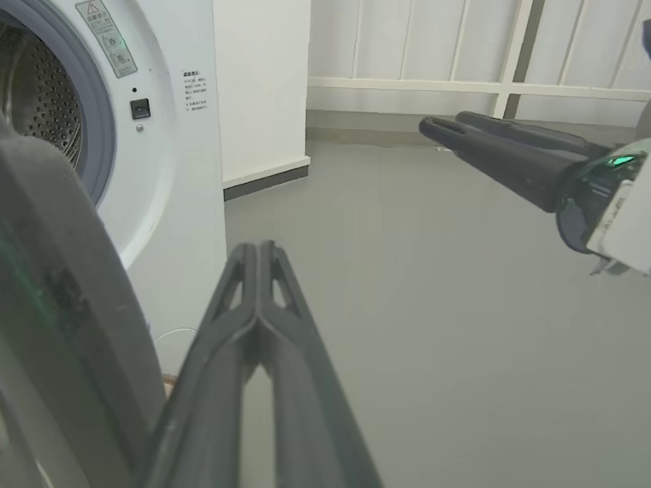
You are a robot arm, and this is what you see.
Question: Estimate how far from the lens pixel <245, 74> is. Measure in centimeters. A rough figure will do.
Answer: Somewhere near 115 centimeters.

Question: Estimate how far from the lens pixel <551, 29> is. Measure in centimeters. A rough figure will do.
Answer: Somewhere near 149 centimeters.

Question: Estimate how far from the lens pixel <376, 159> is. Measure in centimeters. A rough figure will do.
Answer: Somewhere near 159 centimeters.

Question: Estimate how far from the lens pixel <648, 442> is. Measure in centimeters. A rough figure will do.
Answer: Somewhere near 70 centimeters.

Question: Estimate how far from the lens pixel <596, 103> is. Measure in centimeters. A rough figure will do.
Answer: Somewhere near 159 centimeters.

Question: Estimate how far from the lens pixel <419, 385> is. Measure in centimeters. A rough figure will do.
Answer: Somewhere near 76 centimeters.

